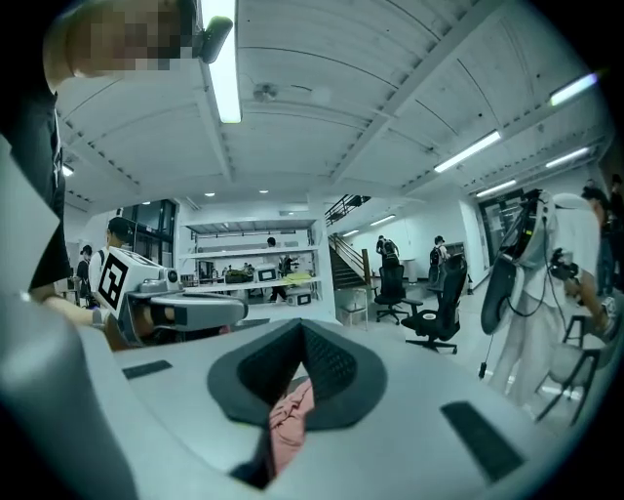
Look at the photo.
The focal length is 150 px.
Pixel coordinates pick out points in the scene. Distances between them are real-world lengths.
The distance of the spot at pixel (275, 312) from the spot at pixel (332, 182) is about 2.438 metres.
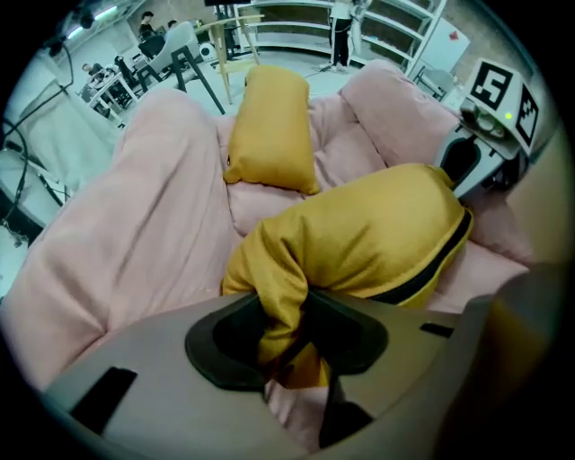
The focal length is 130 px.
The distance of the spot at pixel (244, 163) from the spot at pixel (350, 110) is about 0.311 metres.
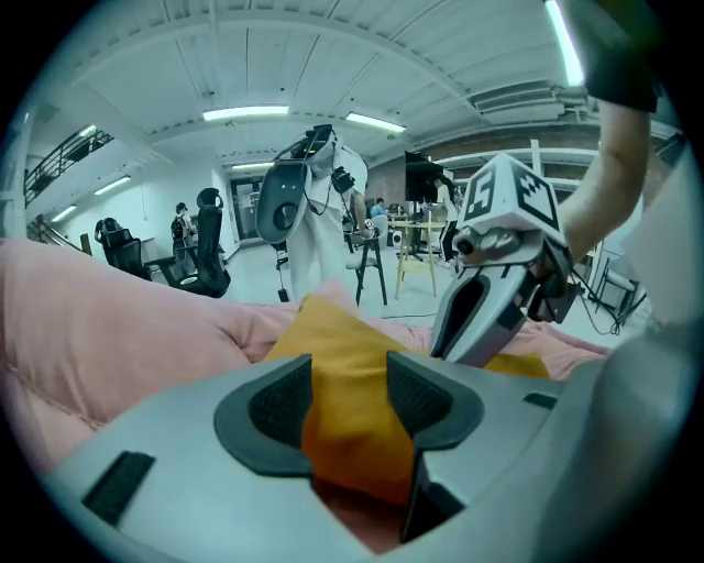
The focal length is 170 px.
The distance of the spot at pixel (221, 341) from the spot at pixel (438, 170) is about 3.426 metres.
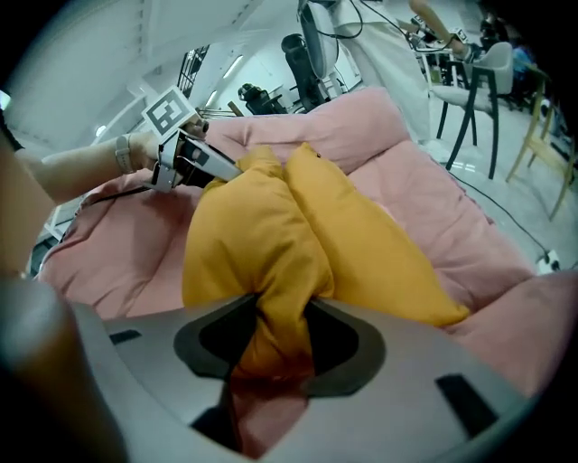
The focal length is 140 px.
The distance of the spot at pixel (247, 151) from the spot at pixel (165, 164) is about 0.200 metres.
